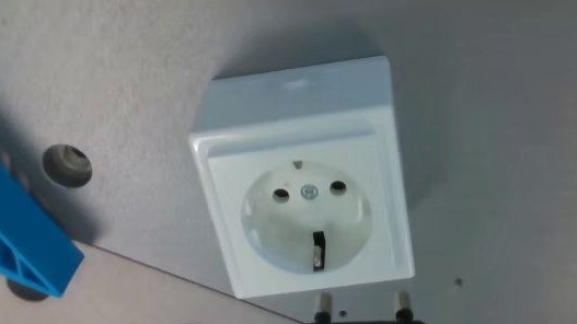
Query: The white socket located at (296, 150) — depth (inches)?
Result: 7.6 inches.
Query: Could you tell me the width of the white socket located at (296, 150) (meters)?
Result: 0.058 meters, roughly.
